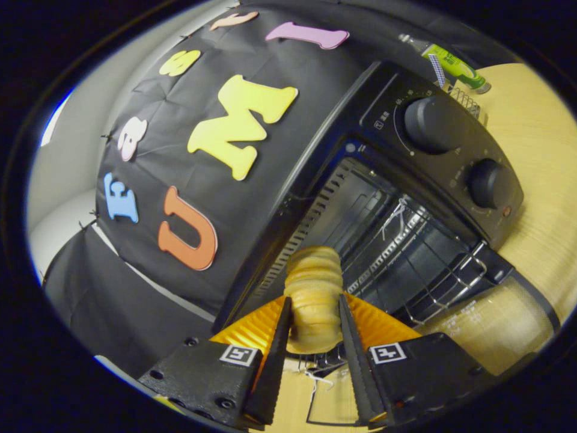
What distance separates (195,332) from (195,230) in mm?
521

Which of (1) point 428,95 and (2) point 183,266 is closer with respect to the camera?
(1) point 428,95

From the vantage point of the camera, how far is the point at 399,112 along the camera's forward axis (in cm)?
6.8

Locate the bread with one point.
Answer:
(314, 294)

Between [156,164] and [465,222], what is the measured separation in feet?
3.020

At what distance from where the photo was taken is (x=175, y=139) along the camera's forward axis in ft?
2.024

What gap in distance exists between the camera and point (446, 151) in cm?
6.7

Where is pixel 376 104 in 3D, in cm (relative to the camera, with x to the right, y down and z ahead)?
(3.7, -5.9, 6.9)

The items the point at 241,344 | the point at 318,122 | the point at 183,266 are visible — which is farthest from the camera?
the point at 183,266

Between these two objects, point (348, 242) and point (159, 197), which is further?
point (159, 197)

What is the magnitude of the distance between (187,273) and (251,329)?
2.531ft

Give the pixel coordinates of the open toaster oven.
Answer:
[407,199]

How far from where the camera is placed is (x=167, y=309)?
67.5 cm

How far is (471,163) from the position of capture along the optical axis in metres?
0.065

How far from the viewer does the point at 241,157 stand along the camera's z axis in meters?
0.550

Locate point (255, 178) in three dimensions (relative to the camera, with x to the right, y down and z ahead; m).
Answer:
(-0.097, -0.124, 0.548)

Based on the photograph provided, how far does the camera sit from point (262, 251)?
0.115 meters

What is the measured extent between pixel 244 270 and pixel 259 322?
0.040 meters

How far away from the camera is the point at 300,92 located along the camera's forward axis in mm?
445
